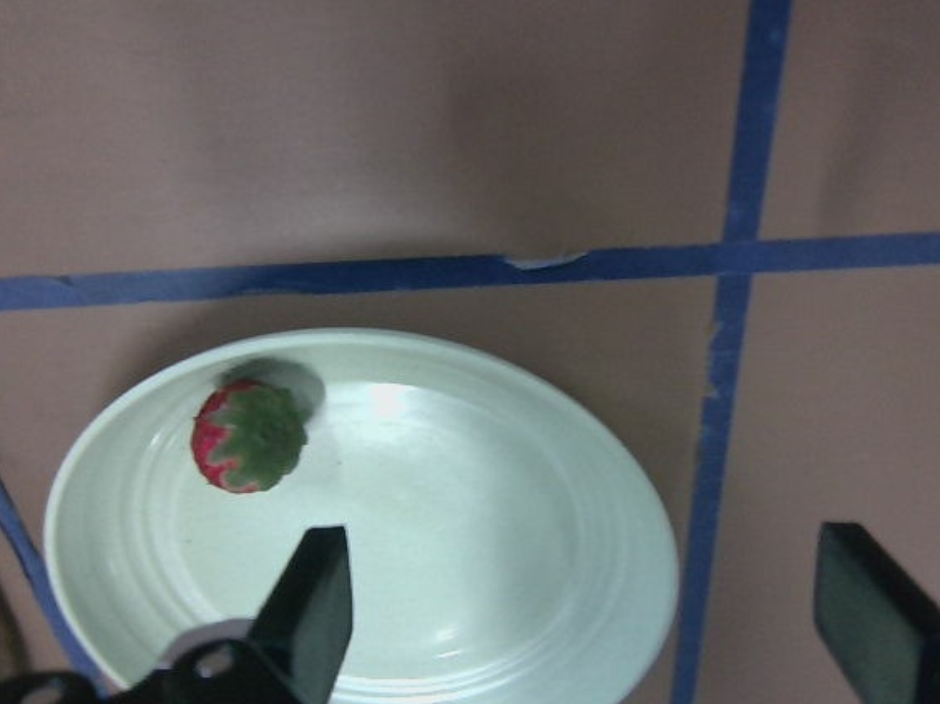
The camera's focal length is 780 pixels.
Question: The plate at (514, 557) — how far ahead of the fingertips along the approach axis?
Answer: 9.6 centimeters

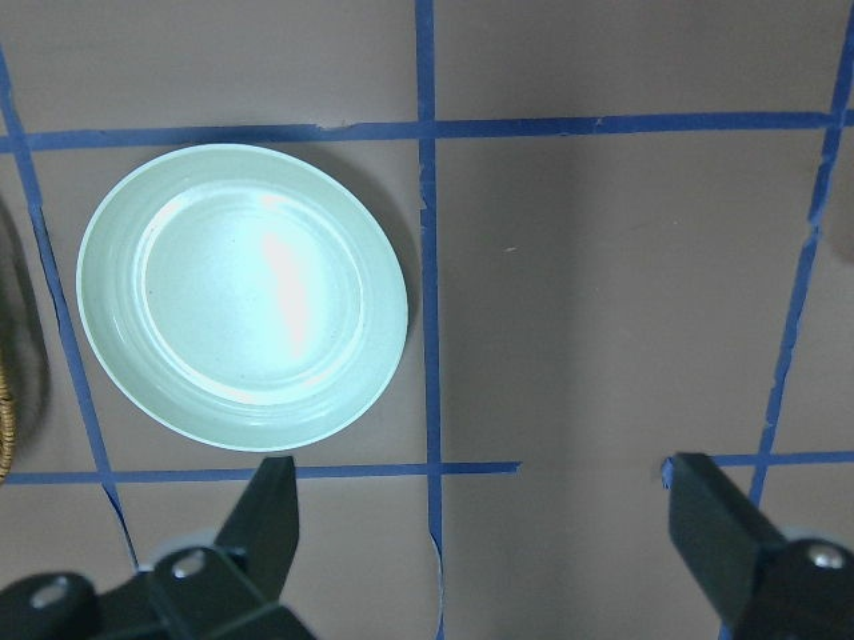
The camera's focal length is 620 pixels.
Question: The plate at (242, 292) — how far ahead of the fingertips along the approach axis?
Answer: 23.5 centimeters

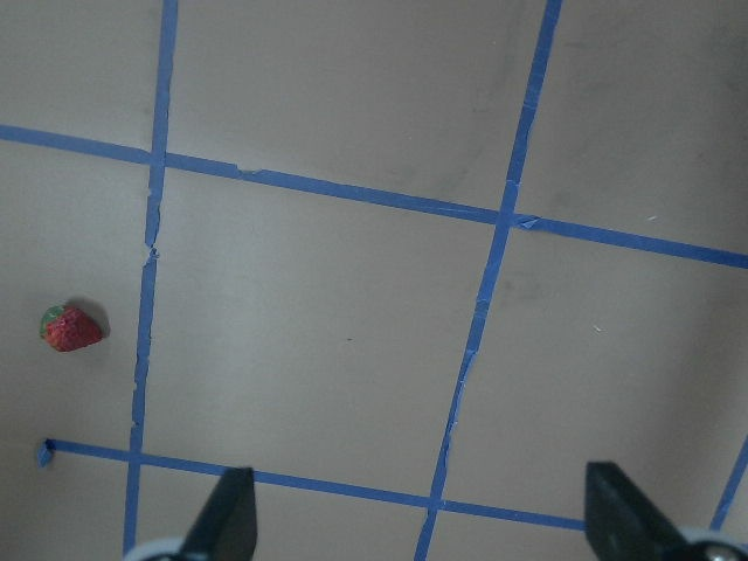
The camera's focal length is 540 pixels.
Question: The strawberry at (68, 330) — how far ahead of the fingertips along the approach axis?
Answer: 21.4 centimeters

